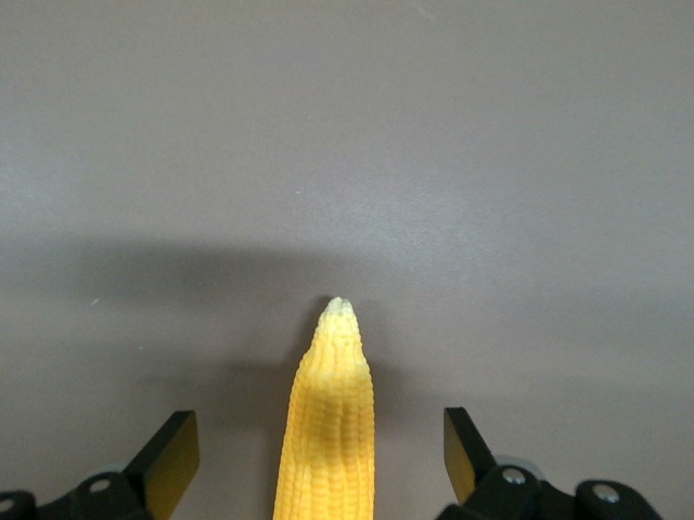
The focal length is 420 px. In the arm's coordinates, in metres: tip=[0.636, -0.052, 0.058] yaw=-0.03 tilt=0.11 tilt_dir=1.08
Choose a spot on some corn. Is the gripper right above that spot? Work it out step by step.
Corn: at (326, 463)
Spot straight below the gripper: (322, 402)
Offset right in the image ≈ 0.002 m
Offset up in the image ≈ -0.026 m
Image right, in the arm's axes = (cos(yaw), sin(yaw)) = (cos(-0.03), sin(-0.03)) = (1.000, -0.030)
Image up, in the arm's axes = (-sin(yaw), cos(yaw)) = (0.030, 1.000)
Move = offset right · image right + offset up · image up = 0.002 · (1.000, -0.030) + (-0.026) · (0.030, 1.000) = (0.001, -0.026) m
New position = tip + move = (0.636, -0.052) + (0.001, -0.026) = (0.637, -0.078) m
Distance to move = √(0.001² + (-0.026)²) = 0.026 m
Lined up (within 0.02 m)? 0.026 ≥ 0.02, so no
